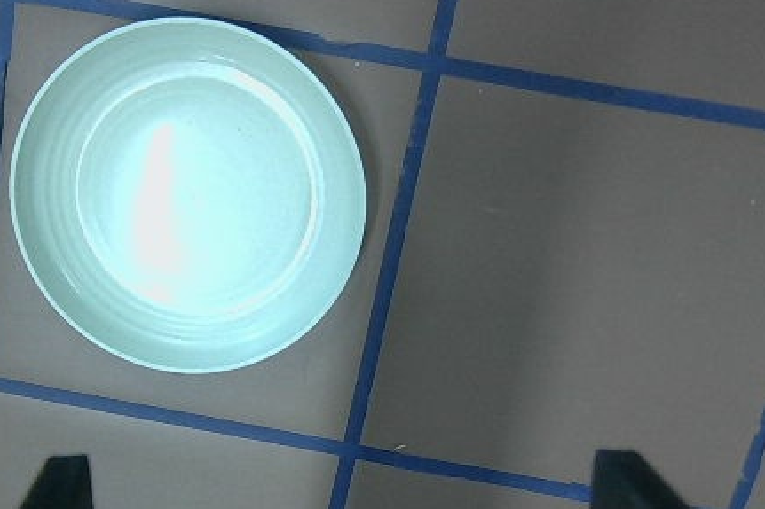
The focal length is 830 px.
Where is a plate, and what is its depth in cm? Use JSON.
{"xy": [189, 178], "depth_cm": 46.9}
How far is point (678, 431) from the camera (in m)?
0.49
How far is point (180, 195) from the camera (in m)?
0.47
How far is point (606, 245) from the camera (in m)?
0.47
